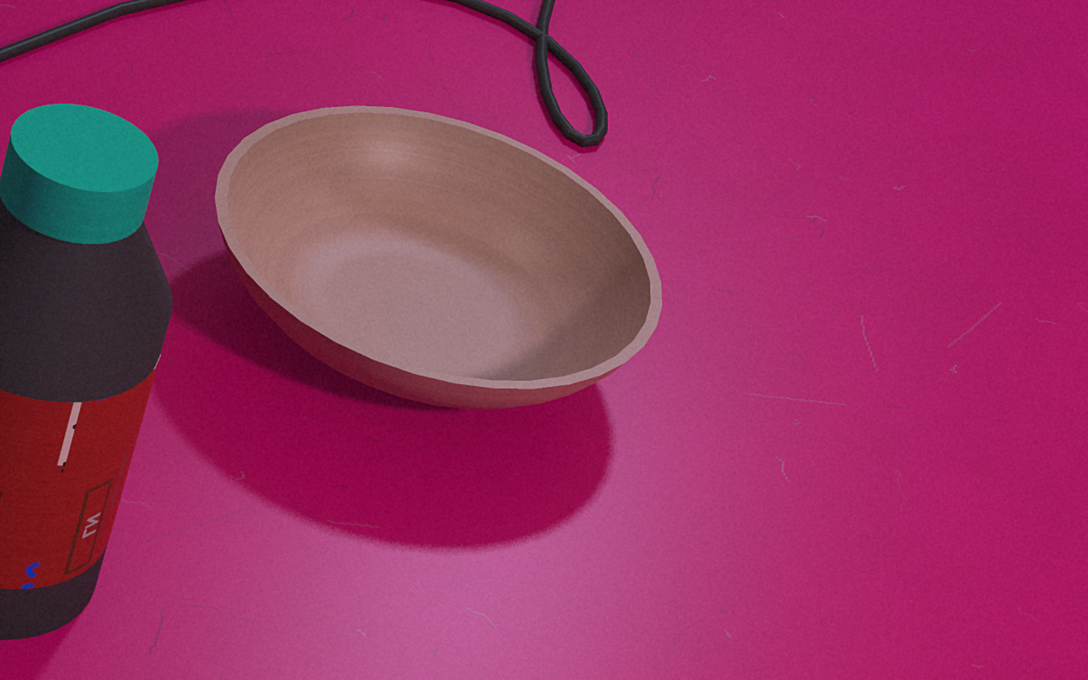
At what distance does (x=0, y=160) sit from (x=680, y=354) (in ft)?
0.599

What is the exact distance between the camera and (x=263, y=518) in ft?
2.545

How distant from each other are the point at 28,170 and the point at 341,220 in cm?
21.2

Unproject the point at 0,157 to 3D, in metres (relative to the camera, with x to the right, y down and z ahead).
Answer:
(-0.139, -0.047, 0.859)

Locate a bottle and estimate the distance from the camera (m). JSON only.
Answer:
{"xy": [71, 351], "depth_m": 0.674}

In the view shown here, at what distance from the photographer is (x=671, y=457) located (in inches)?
33.05

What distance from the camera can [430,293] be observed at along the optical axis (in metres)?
0.859

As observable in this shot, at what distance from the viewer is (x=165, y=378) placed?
80.6 cm

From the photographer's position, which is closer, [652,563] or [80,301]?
[80,301]

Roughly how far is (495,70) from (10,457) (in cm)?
30.8

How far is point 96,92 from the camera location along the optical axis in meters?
0.896

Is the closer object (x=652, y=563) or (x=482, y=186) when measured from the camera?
(x=652, y=563)

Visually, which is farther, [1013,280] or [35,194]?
[1013,280]

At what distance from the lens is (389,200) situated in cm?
87.8

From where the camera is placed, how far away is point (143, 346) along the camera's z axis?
68.4 cm

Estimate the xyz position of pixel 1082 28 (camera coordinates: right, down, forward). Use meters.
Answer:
(0.175, -0.101, 1.089)

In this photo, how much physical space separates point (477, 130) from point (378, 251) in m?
0.044

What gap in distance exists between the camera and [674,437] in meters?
0.847
